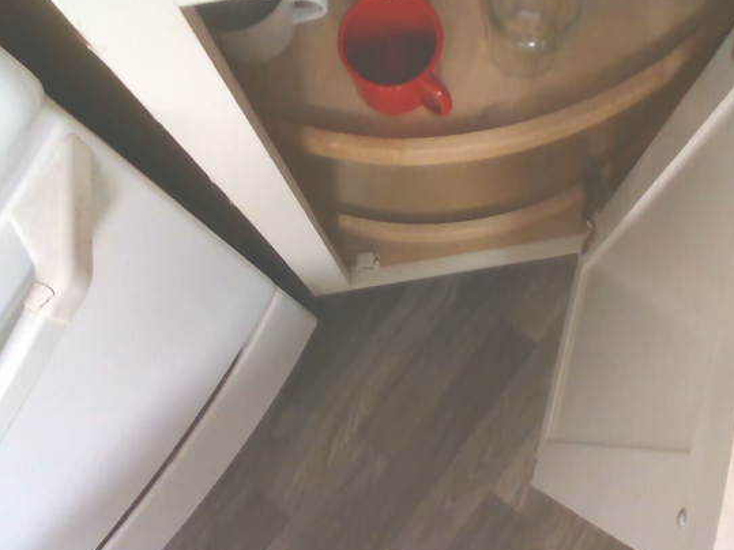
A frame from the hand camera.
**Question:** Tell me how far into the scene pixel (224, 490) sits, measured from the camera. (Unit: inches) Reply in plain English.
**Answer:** Somewhere near 45 inches.

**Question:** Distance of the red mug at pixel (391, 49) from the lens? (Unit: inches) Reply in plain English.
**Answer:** About 30 inches.

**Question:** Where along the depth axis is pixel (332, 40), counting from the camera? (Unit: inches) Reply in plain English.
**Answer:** 30 inches.

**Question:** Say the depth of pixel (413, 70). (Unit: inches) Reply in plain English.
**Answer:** Estimated at 30 inches.

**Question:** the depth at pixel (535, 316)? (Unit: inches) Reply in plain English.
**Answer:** Pixel (535, 316) sits about 45 inches away.

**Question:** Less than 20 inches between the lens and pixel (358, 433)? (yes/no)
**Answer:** No

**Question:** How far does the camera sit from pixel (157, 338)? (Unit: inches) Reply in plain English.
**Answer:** About 27 inches.

